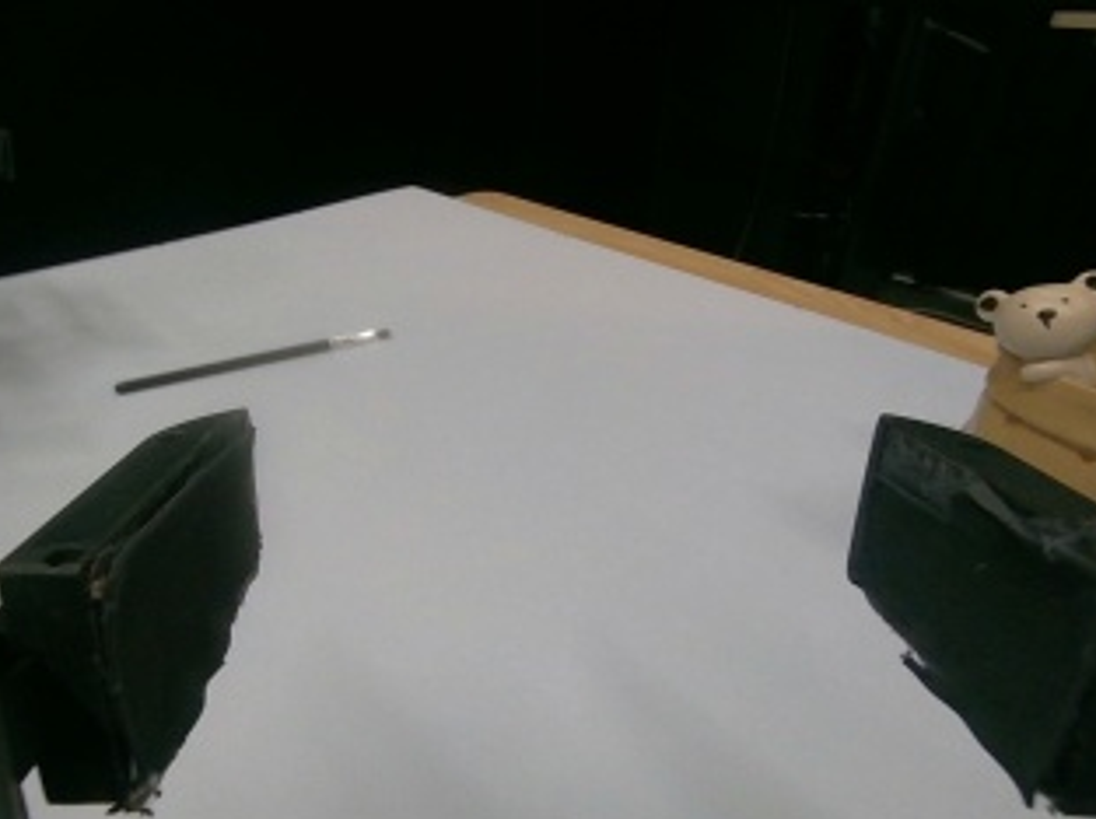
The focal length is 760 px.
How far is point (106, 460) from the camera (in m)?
0.344
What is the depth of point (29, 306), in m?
0.494
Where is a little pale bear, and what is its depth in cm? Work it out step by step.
Pixel: (1048, 320)
Endpoints: (1040, 380), (1045, 286)
Span in pixels = sqrt((1045 - 1040)**2 + (380 - 286)**2) = 94 px
Actual span ~ 3.0 cm
Depth = focal length * actual span / span in pixels = 760 * 3.0 / 94 = 24.3 cm
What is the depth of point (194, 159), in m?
1.151
